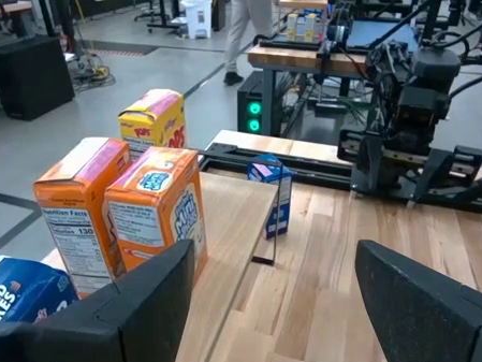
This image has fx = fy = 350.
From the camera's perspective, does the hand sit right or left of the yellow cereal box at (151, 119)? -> right
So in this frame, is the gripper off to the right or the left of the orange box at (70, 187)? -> right
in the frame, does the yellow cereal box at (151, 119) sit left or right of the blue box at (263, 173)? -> left
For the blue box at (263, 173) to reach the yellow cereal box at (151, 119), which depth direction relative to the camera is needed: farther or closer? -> closer
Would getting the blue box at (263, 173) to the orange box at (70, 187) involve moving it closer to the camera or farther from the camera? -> closer
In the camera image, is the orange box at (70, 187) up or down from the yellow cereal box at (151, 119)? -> down
